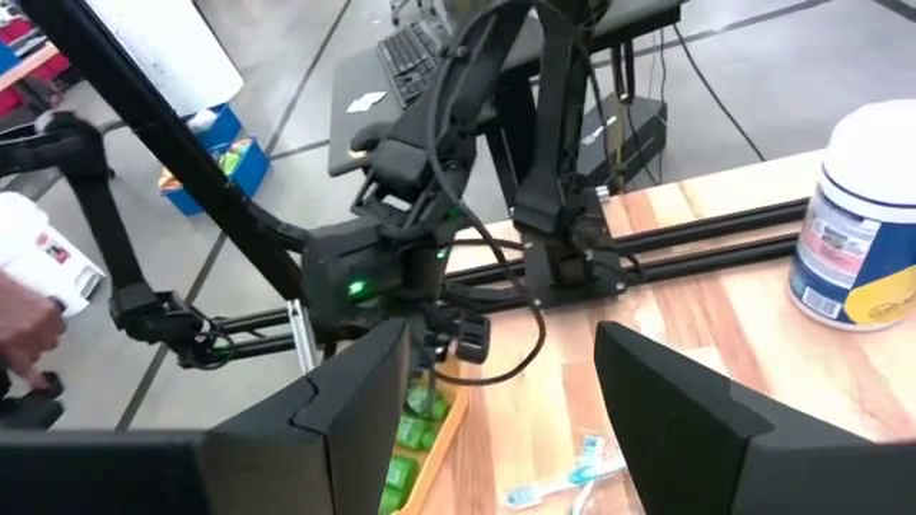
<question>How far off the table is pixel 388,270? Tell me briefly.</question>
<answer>Its height is 0.260 meters.</answer>
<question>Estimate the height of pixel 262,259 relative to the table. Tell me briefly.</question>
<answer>It's 0.181 meters up.</answer>
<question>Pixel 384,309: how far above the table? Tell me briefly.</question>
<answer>Its height is 0.205 meters.</answer>
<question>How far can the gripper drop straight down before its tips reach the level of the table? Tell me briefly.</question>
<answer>I'd estimate 0.424 meters.</answer>
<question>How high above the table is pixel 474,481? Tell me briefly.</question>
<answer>Its height is 0.000 meters.</answer>
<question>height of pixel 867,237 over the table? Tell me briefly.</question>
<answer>It's 0.143 meters up.</answer>
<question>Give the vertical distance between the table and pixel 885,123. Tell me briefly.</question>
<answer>It's 0.211 meters up.</answer>
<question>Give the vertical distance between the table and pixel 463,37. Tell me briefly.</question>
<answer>Its height is 0.367 meters.</answer>
